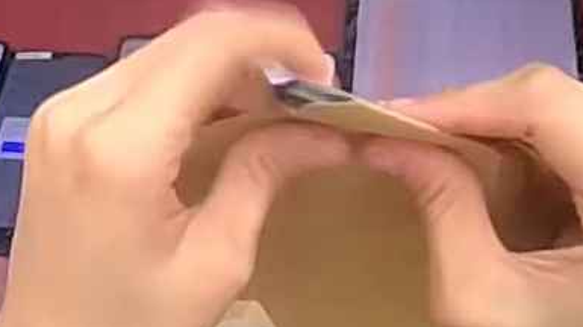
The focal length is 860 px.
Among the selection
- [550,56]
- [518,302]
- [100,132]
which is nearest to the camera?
[100,132]

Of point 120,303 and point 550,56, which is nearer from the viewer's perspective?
point 120,303

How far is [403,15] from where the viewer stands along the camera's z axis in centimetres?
63.8

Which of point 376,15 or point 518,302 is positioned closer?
point 518,302

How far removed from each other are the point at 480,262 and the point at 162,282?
0.08 m

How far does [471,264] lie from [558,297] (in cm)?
2.2

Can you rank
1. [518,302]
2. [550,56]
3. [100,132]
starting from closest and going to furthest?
[100,132] < [518,302] < [550,56]

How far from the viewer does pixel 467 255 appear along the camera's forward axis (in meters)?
0.22

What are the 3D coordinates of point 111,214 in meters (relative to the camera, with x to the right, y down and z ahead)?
(-0.042, 0.012, 0.195)

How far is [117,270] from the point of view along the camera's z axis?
19.9 cm

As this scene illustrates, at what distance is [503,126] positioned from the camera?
0.21 meters

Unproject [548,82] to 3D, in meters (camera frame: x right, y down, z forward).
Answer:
(0.058, -0.018, 0.207)

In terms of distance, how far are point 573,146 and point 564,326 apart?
46mm

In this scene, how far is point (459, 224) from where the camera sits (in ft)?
0.74

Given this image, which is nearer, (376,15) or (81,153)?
(81,153)

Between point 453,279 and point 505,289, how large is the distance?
1.3 cm

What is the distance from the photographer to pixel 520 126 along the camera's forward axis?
8.23 inches

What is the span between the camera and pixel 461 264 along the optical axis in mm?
223

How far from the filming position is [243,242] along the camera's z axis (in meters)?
0.22

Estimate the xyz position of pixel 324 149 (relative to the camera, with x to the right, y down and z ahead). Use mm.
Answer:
(8, -3, 231)

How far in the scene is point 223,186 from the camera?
222 millimetres

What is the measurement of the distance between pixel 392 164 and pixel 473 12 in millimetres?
436

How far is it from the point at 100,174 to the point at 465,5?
1.626 feet
